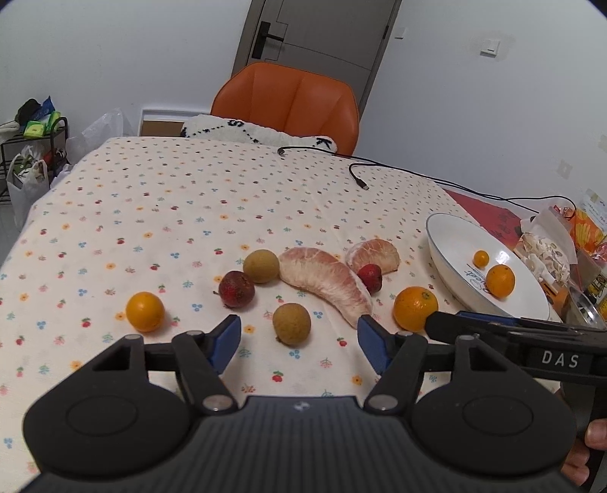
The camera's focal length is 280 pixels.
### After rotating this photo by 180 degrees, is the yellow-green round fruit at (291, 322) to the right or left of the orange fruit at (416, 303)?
right

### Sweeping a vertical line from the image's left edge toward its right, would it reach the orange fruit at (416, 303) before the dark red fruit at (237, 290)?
no

